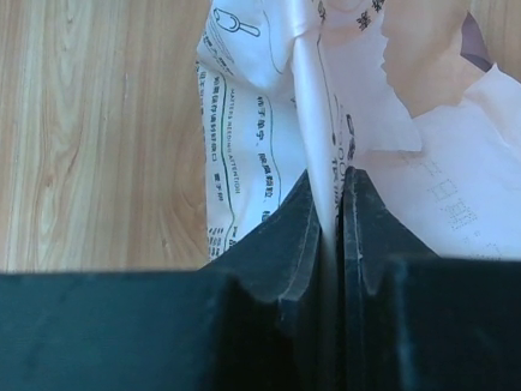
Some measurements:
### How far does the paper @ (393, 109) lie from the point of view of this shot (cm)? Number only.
17.2

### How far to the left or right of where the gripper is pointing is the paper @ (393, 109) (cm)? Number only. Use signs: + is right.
2.6

